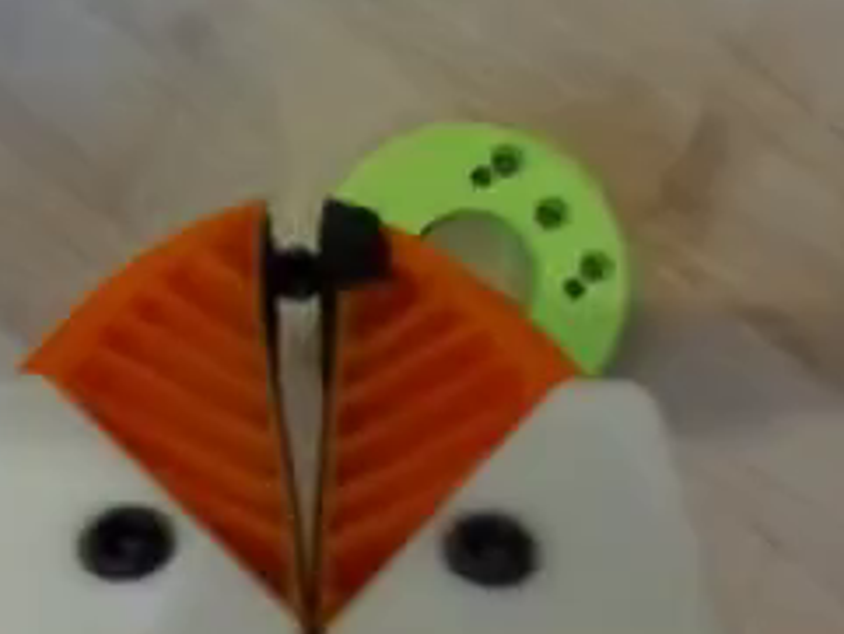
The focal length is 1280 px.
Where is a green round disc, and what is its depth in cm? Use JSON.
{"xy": [457, 166], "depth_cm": 36.1}
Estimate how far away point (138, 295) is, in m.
0.176
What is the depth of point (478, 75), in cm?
38.3
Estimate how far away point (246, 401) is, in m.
0.166
